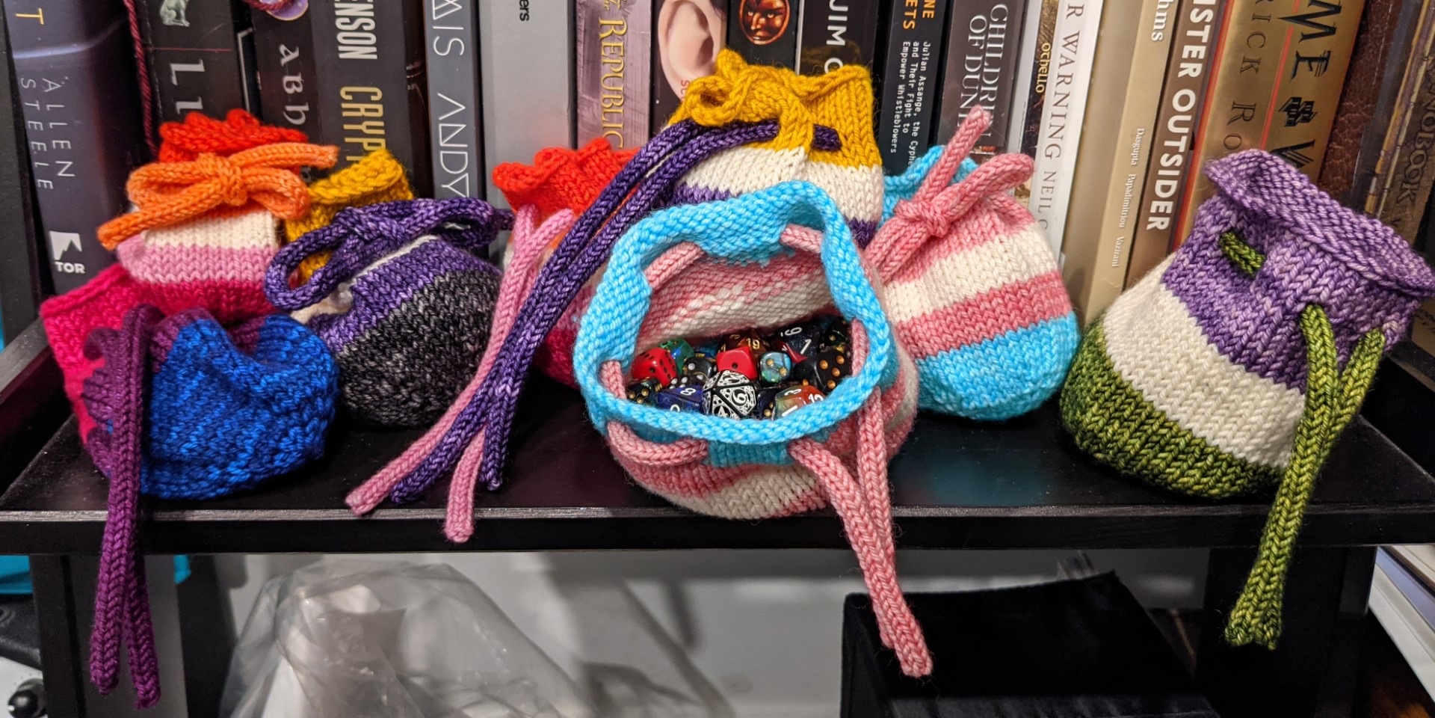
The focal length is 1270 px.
[INFO] the green drawstring cord aperture needed: 1.2 centimeters
[INFO] the knitted i-cord loop at pixel (548, 307) depth (from camera): 52.4 centimeters
[INFO] length (the polyhedral dice pile): 9.3 centimeters
[INFO] the polyhedral dice pile camera range: 53.1 centimeters
